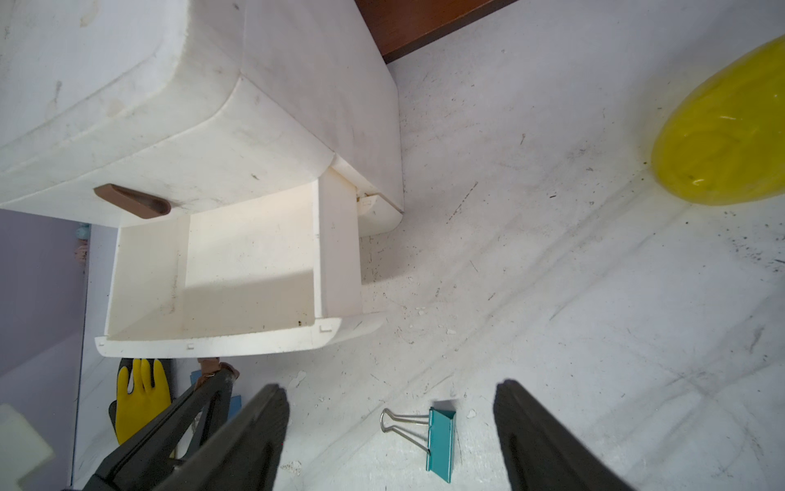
Which way could the teal folded-metal binder clip at (437,447) slide in the image and risk hitting the brown strap handle at (140,203), left or right?
Answer:
left
Is a small leftward camera yaw a good way to centre the brown strap handle at (140,203)?
Answer:
yes
